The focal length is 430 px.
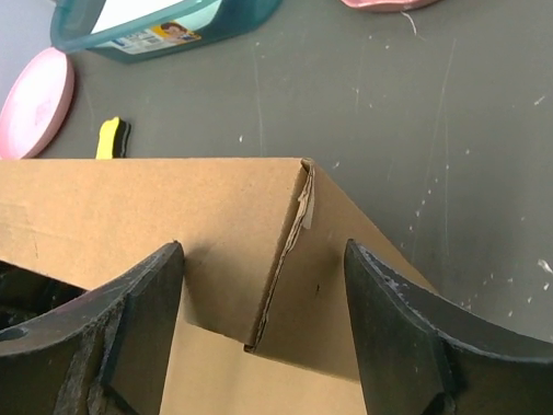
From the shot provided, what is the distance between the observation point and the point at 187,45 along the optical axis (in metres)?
0.49

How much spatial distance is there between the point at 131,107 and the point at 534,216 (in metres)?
0.47

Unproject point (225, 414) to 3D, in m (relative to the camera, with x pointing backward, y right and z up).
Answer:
(-0.337, -0.040, -0.161)

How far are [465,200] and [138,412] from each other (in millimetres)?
243

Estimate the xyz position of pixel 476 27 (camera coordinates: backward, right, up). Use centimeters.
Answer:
(-30.6, 14.6, 13.1)

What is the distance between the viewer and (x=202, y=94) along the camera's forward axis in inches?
18.41

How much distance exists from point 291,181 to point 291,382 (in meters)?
0.22

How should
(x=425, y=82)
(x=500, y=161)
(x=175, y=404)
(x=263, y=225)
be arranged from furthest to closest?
(x=175, y=404) > (x=425, y=82) > (x=500, y=161) > (x=263, y=225)

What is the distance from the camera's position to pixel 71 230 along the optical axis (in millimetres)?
196

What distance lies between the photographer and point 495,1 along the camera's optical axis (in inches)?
11.94

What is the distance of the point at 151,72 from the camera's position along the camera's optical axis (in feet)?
1.77

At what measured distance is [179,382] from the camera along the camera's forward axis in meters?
0.37

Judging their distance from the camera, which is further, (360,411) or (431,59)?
(431,59)

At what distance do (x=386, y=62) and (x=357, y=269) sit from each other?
0.852 feet

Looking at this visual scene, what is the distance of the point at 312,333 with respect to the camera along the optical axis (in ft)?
0.48

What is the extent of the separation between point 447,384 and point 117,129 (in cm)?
51.5

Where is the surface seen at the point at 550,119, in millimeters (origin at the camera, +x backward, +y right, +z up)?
(-262, 170, 54)

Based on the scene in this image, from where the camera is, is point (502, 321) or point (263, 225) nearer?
point (263, 225)

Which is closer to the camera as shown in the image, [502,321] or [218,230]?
[218,230]

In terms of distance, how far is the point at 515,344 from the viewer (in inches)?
2.79

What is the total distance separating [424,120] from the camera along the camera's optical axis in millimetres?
310

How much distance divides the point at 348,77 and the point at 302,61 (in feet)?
0.18

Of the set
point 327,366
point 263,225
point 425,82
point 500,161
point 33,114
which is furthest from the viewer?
point 33,114
